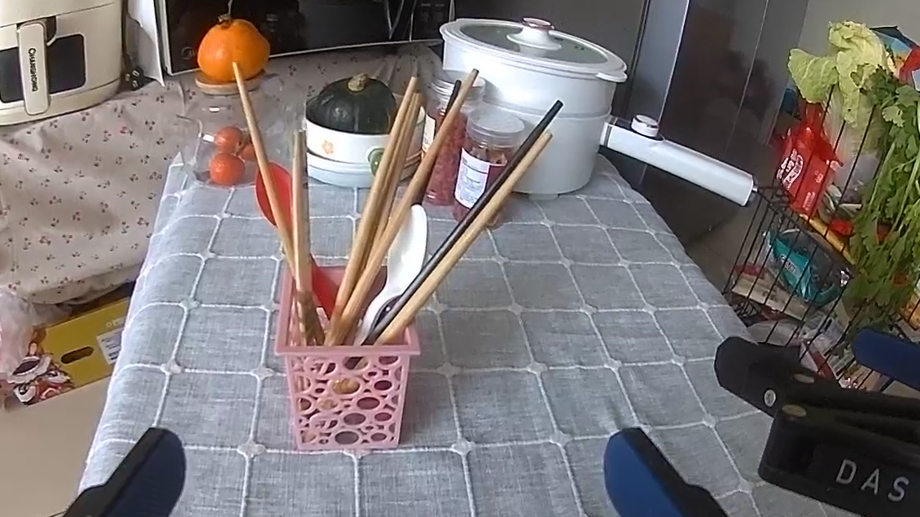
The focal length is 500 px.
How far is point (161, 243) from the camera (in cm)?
48.9
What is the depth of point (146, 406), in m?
0.329
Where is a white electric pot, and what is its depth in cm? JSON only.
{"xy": [529, 63], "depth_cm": 47.0}
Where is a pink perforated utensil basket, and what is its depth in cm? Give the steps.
Pixel: (343, 391)
Edges: (282, 358), (409, 372)
Size in the image = √((409 − 282)² + (372 − 358)²) = 128 px
Physical size ≈ 7.1 cm
Distance from the camera = focal length × physical size / size in the image = 500 × 7.1 / 128 = 27.7 cm
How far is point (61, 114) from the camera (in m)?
0.537
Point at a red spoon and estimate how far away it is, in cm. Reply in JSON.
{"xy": [326, 291], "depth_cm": 31.2}
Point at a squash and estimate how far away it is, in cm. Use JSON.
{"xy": [353, 104], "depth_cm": 54.3}
